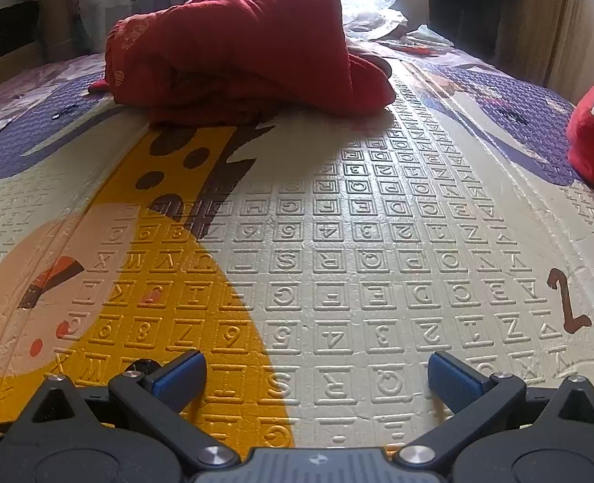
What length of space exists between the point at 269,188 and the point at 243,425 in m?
0.170

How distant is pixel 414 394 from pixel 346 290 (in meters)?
0.067

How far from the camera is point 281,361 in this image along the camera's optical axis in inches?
5.98

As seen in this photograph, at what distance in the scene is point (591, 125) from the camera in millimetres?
272

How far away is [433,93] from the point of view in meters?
0.463

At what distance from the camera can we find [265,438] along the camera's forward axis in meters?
0.125

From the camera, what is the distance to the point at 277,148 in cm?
30.0

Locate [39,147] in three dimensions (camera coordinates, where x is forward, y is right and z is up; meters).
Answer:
(0.361, -0.352, 0.138)

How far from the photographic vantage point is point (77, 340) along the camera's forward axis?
0.156 m

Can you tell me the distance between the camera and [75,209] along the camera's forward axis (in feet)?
0.804

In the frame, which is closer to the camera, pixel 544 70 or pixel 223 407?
pixel 223 407

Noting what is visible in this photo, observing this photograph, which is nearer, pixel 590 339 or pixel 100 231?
pixel 590 339

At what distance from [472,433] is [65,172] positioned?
1.253ft

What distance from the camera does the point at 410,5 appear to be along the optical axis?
5.096 ft

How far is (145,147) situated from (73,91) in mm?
464

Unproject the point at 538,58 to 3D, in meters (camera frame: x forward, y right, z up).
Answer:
(1.142, 1.083, 0.890)

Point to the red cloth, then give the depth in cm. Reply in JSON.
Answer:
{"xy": [245, 49], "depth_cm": 31.8}

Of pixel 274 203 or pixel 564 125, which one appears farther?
pixel 564 125
